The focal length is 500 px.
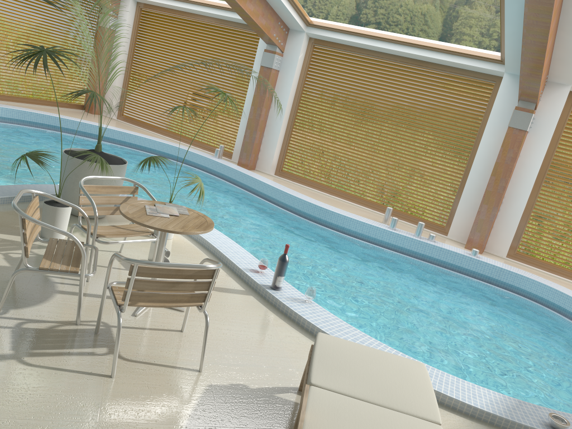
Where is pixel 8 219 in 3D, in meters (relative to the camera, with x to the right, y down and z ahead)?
(-2.65, 0.05, 4.73)

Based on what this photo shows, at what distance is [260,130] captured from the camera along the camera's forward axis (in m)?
10.6

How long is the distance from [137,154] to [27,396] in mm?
8610

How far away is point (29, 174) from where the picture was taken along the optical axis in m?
7.24

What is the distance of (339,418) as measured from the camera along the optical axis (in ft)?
7.57

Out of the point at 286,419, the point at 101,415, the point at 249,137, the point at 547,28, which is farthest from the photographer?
the point at 249,137

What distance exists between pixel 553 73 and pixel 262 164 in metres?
5.79

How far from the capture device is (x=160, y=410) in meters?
2.71

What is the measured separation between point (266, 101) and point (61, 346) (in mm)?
8170

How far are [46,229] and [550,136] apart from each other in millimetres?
7693

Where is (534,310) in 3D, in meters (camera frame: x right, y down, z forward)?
(3.59, 1.38, 7.15)

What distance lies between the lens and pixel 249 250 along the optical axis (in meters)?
6.47

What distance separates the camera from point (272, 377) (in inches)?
130

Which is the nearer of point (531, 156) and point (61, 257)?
point (61, 257)

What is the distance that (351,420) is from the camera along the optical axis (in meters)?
2.31

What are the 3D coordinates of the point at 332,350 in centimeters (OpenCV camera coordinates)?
(28, 80, 293)

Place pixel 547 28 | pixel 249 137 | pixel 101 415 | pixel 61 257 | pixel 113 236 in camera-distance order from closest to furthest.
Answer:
pixel 101 415
pixel 61 257
pixel 113 236
pixel 547 28
pixel 249 137

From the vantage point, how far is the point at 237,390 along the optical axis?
3.05 metres

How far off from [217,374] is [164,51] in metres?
11.0

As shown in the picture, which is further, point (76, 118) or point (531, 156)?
point (76, 118)

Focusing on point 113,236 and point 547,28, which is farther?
point 547,28

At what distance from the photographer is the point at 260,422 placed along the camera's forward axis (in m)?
2.83

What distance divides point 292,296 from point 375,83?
6739mm
